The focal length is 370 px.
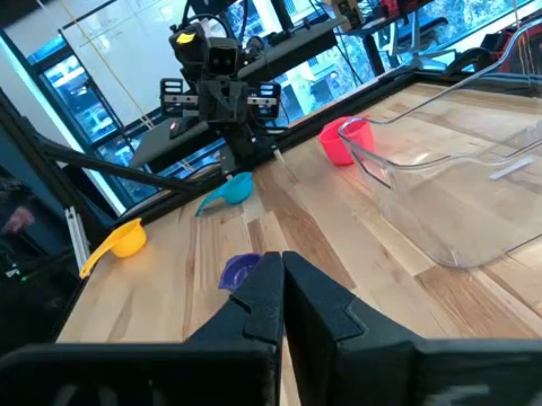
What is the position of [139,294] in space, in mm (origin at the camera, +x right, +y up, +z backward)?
(-189, -132, -513)

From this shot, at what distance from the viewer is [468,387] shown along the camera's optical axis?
0.04 meters

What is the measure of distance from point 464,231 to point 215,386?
352mm

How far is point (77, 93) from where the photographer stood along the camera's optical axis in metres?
3.23

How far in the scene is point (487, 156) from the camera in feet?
1.38

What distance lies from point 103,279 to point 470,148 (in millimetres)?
594

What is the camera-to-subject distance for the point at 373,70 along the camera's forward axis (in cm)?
287.4

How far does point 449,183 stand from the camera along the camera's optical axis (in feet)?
1.34

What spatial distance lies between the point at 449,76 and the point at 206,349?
2.395 feet

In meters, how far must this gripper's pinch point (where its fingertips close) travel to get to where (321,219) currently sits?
0.36

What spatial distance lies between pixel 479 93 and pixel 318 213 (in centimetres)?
32.4

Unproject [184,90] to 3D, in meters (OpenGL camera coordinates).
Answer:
(-0.133, 0.172, -0.554)

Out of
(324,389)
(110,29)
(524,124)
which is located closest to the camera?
(324,389)

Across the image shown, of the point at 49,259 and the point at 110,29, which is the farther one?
the point at 110,29

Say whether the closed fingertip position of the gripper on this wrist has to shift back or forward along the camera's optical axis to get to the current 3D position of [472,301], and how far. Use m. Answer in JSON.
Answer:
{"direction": "forward", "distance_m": 0.164}

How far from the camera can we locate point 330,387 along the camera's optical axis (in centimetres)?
6.3

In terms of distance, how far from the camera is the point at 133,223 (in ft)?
2.20

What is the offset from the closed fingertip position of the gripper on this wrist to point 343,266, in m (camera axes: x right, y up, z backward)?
(0.068, -0.045, -0.261)

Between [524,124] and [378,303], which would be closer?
[378,303]

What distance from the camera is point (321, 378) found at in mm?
68

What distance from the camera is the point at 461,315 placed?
26.8 cm

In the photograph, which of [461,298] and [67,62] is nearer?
[461,298]

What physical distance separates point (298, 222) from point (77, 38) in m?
3.25

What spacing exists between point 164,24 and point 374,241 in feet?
10.40

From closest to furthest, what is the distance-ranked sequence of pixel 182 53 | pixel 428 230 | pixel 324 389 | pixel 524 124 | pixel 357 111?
1. pixel 324 389
2. pixel 428 230
3. pixel 524 124
4. pixel 182 53
5. pixel 357 111

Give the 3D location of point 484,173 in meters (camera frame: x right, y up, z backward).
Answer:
(0.225, 0.031, -0.396)

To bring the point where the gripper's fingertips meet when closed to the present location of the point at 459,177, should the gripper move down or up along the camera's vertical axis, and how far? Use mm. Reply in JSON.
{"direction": "up", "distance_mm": 47}
